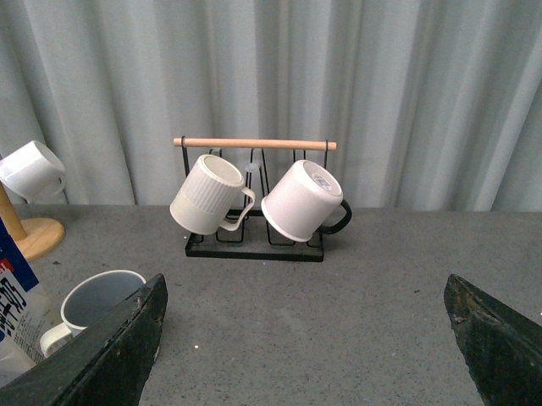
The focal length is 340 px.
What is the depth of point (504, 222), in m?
0.661
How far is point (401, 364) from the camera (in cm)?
38.6
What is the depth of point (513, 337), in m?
0.073
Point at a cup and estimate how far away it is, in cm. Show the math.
Pixel: (213, 183)
Edge pixels: (194, 232), (235, 166)
Span in pixels = √((235 − 194)² + (232 − 166)²) = 78 px
Physical span ≈ 11.4 cm
Distance = focal length × physical span / span in pixels = 340 × 11.4 / 78 = 49.7 cm
